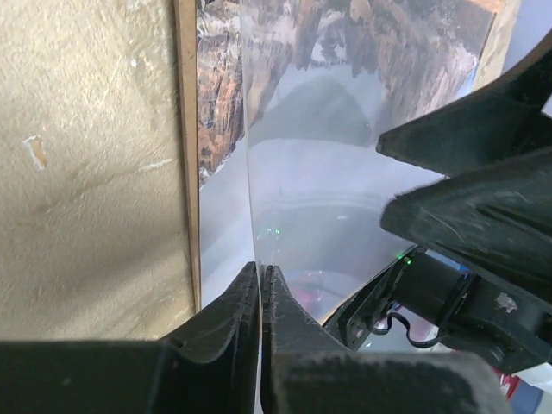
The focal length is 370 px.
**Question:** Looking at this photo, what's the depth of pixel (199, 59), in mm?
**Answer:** around 119 millimeters

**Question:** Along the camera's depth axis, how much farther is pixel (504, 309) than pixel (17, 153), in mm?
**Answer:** around 217 millimeters

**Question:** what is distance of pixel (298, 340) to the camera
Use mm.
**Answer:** around 76 millimeters

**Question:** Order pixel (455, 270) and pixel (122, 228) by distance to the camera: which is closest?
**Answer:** pixel (122, 228)

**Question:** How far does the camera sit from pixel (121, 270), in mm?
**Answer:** around 136 millimeters

